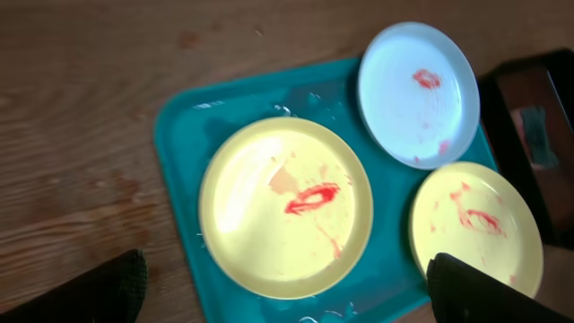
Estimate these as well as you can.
<question>What depth does the camera see point (355, 302) at? Give it in millimetres. No need to be exact. Return JSON.</question>
<answer>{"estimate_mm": 325}</answer>
<question>What's the camera's distance to point (58, 300)? Give it in millimetres. No need to be exact. Return JSON.</question>
<answer>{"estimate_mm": 61}</answer>
<question>For this image, is point (507, 28) less than 800 millimetres away from the camera? Return JSON.</question>
<answer>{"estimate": true}</answer>
<question>Estimate the camera's range to point (143, 135). Give it in millimetres. No need to be exact. Return JSON.</question>
<answer>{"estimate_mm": 293}</answer>
<question>Estimate depth: point (395, 150). Give it in millimetres. No need to be exact. Return JSON.</question>
<answer>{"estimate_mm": 362}</answer>
<question>Distance of point (130, 65) from the lens? Give it in millimetres. No need to be exact. Return JSON.</question>
<answer>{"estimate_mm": 300}</answer>
<question>Let me know whether point (397, 139) is farther from the camera than 800 millimetres. Return JSON.</question>
<answer>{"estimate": false}</answer>
